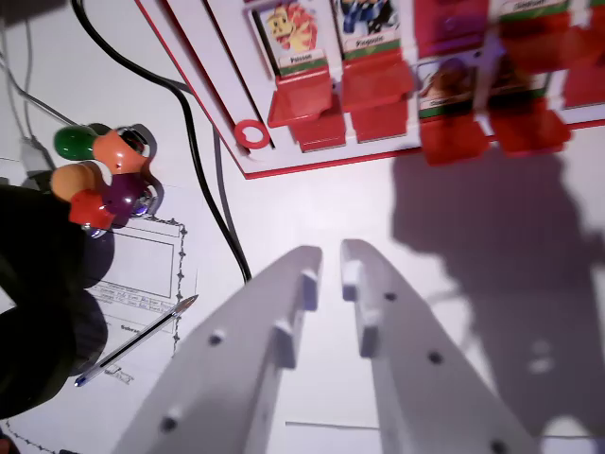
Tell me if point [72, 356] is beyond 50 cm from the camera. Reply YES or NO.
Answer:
NO
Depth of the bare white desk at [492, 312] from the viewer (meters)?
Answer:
0.187 m
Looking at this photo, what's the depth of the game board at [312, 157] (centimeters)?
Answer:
18.6 cm
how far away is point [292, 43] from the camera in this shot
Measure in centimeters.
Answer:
13.9 cm
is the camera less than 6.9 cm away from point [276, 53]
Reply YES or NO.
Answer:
NO
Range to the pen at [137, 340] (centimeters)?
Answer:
25.2 cm
